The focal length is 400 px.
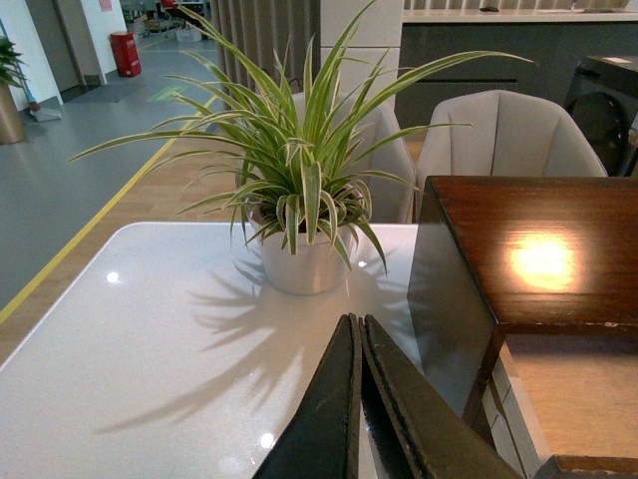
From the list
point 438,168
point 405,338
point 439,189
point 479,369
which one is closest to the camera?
point 479,369

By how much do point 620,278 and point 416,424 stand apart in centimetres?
37.0

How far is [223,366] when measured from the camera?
52.4 centimetres

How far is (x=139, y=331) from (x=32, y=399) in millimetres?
144

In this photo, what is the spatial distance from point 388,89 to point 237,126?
7.78 inches

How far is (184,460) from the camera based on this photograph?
420 millimetres

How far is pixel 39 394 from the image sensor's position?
1.609ft

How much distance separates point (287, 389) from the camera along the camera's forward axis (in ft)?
1.621

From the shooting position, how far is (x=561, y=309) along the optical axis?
30.9 centimetres

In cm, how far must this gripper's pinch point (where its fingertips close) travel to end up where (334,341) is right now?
1.8

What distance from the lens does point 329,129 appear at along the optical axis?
560 mm

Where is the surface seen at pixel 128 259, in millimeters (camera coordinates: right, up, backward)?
(-349, -27, -727)

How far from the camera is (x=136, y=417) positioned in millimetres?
463

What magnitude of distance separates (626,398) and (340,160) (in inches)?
16.15

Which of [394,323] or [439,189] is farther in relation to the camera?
[394,323]

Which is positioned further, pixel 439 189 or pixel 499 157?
pixel 499 157

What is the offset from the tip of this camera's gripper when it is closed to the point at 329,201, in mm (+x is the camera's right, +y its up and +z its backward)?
(4, 73, -364)

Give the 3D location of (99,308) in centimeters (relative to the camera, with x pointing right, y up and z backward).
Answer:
(-34.4, -10.0, -62.0)

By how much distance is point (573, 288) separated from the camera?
1.080 feet

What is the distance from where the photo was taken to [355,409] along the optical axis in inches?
2.65

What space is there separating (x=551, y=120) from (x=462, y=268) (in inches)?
35.50

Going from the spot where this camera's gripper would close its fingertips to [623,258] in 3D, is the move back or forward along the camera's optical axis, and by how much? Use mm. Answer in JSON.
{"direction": "forward", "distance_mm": 262}

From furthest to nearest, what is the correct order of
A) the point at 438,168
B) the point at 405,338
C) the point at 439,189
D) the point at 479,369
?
the point at 438,168 > the point at 405,338 > the point at 439,189 > the point at 479,369

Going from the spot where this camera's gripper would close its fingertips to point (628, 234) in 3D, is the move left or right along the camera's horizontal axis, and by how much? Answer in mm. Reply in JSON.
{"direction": "right", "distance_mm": 306}

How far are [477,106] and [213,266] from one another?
0.817m

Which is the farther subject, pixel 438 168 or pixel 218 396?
pixel 438 168

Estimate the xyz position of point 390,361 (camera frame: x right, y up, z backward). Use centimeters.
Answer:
(1.4, -2.3, -7.9)
